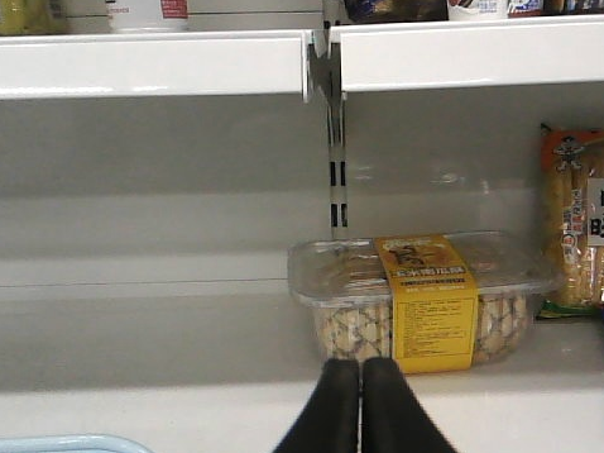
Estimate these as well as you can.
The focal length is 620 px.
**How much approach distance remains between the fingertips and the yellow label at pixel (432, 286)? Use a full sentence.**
The forward offset of the yellow label at pixel (432, 286) from the gripper's fingertips along the gripper's pointing direction is 37.2 centimeters.

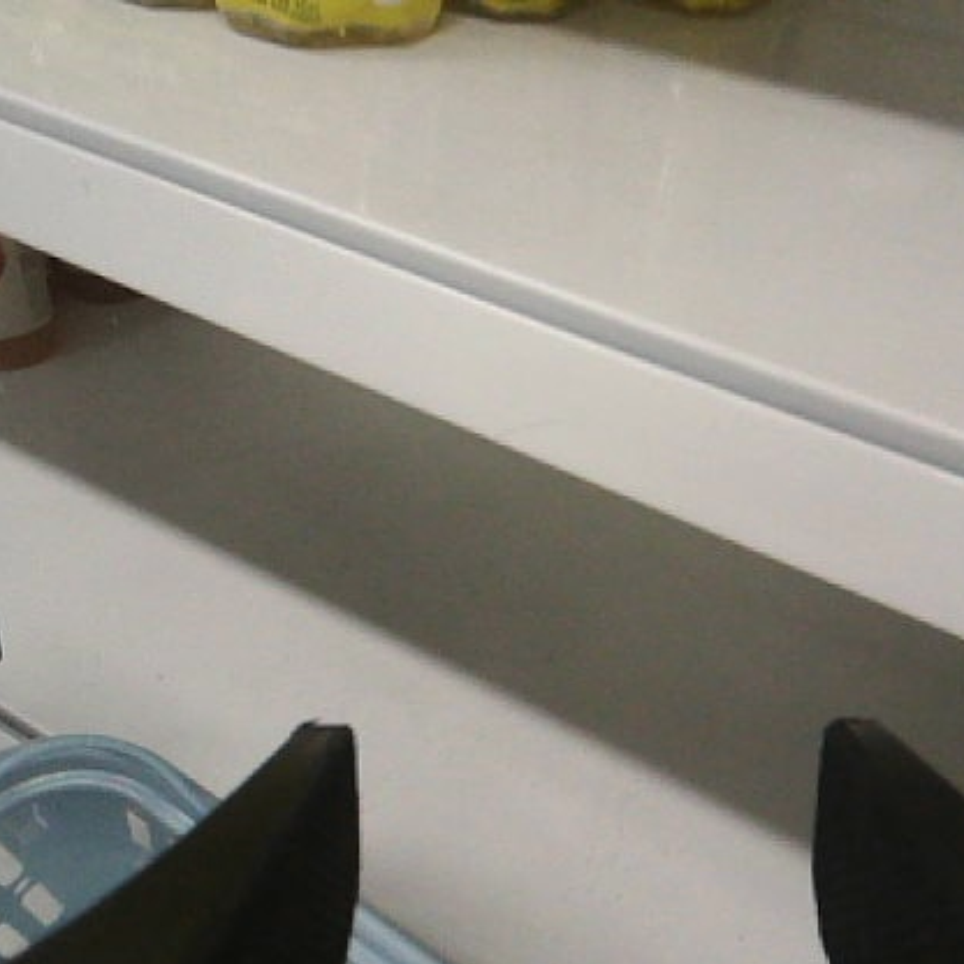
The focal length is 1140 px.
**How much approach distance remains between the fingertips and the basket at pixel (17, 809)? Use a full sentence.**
The forward offset of the basket at pixel (17, 809) from the gripper's fingertips along the gripper's pointing direction is 17.2 centimeters.

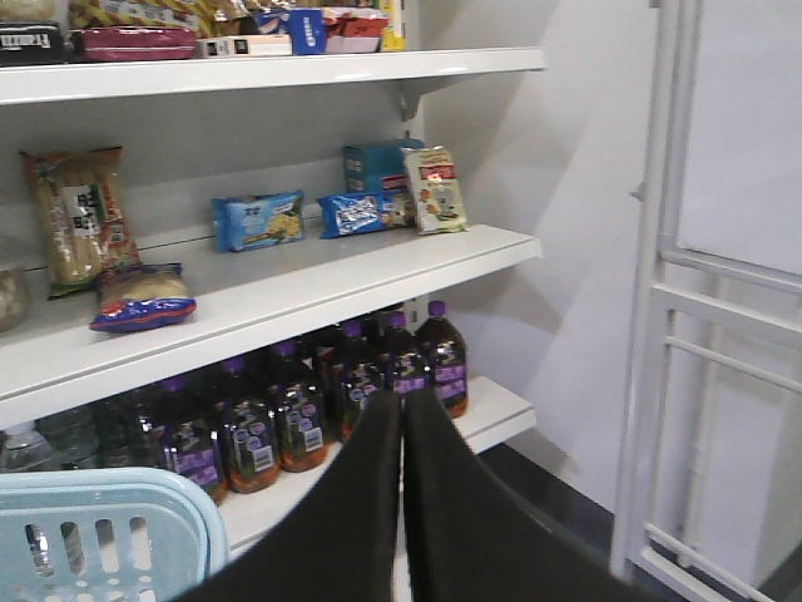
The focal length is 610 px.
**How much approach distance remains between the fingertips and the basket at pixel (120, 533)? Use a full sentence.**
The forward offset of the basket at pixel (120, 533) from the gripper's fingertips along the gripper's pointing direction is 16.0 centimeters.

